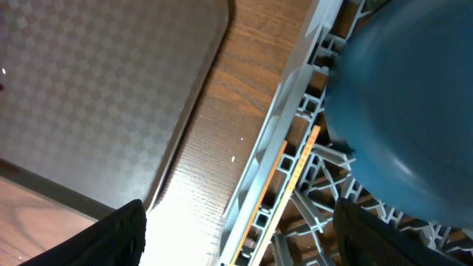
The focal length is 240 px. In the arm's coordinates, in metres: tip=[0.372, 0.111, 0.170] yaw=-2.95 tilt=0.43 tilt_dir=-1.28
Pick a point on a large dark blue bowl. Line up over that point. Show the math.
Large dark blue bowl: pixel (400, 99)
Where the gripper would land: (242, 162)
Offset right in the image ~ 0.112 m
Offset up in the image ~ 0.059 m
Image right, in the arm's axes = (cos(yaw), sin(yaw)) = (cos(-2.95), sin(-2.95)) = (-0.982, -0.190)
Image up, in the arm's axes = (-sin(yaw), cos(yaw)) = (0.190, -0.982)
Move = offset right * image right + offset up * image up = 0.112 * (-0.982, -0.190) + 0.059 * (0.190, -0.982) = (-0.099, -0.079) m
New position = tip + move = (0.372, 0.111) + (-0.099, -0.079) = (0.273, 0.032) m
Distance to move = sqrt((-0.099)**2 + (-0.079)**2) = 0.127 m
Lined up to begin with (within 0.02 m)? 0.127 >= 0.02, so no
